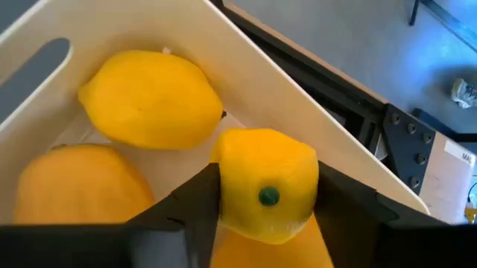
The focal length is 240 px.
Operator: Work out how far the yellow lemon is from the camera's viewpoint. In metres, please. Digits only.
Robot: 0.08
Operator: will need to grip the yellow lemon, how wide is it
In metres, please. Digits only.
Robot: 0.04
